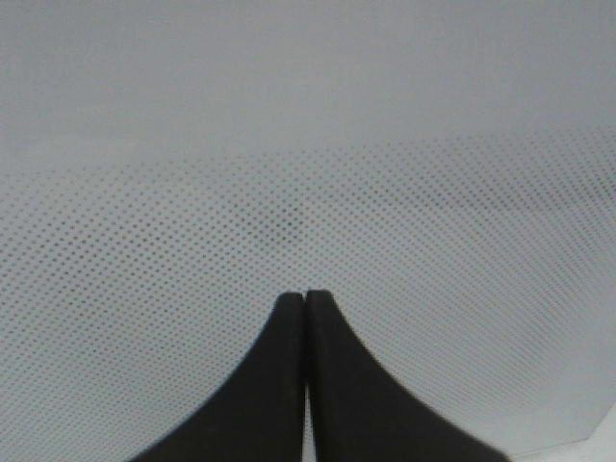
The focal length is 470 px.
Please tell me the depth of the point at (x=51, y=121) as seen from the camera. Estimated at 11.2 inches.
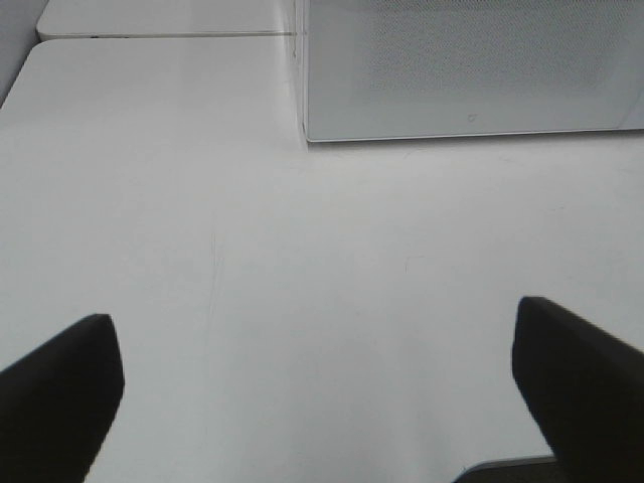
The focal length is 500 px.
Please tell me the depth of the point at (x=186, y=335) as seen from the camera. Estimated at 15.4 inches.
